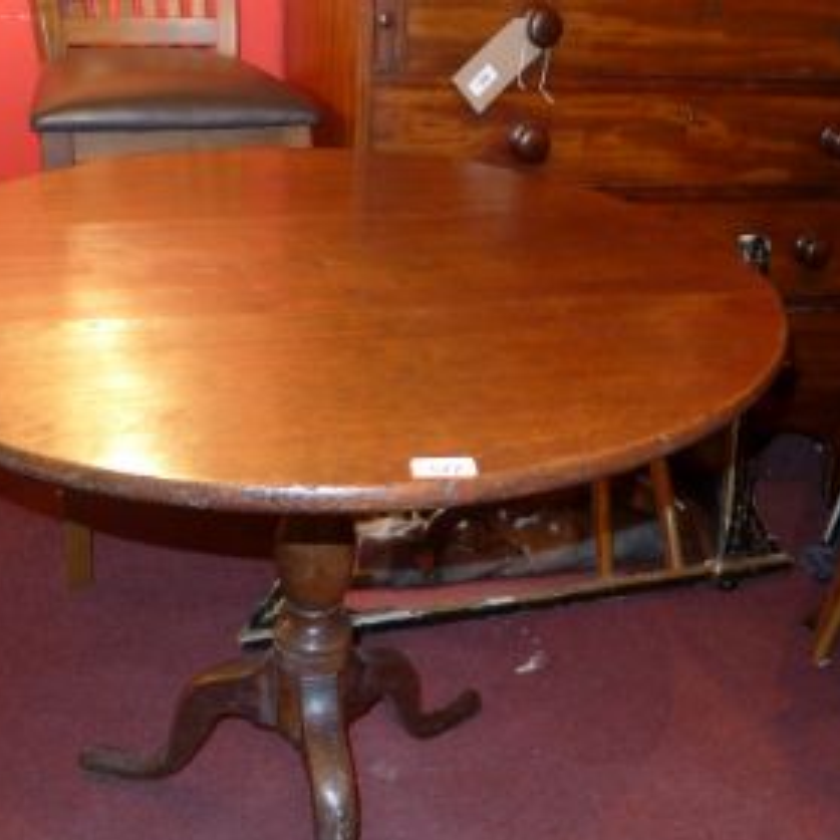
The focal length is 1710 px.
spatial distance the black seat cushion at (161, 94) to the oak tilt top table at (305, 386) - 107 cm
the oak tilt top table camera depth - 154 cm
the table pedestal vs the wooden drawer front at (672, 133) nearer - the table pedestal
